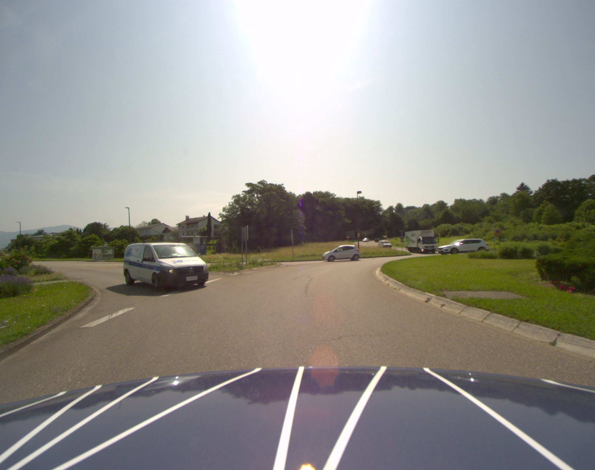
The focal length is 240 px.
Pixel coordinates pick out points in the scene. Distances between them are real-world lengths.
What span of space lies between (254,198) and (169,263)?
6257 cm

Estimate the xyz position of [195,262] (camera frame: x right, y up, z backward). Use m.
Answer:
(-4.13, -1.13, -9.85)

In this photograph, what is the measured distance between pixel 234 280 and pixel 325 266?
751 centimetres

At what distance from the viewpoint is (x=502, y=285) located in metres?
6.91

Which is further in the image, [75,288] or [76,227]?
[76,227]

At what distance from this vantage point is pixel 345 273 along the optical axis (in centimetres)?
1306

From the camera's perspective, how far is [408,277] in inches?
369

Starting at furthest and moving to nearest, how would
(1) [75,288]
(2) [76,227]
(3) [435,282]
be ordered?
(2) [76,227]
(1) [75,288]
(3) [435,282]

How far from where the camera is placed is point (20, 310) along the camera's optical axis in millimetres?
6875

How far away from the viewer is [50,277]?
14276 millimetres

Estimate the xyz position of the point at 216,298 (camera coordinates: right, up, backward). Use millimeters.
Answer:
(-2643, -2097, -7977)

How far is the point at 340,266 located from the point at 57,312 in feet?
47.1

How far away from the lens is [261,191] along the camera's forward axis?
75793 millimetres

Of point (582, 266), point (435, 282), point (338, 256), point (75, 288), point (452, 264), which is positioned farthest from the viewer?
point (338, 256)

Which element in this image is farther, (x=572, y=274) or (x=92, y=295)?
(x=92, y=295)

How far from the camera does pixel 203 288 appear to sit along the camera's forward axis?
10168 millimetres

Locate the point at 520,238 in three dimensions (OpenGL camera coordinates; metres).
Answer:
(42.48, -0.60, -45.36)

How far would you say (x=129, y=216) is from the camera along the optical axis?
37838 mm

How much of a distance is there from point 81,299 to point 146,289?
2.60 metres

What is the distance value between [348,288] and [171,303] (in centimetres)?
583

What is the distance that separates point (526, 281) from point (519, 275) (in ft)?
4.28

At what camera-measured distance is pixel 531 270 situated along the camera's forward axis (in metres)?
9.43

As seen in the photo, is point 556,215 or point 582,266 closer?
point 582,266
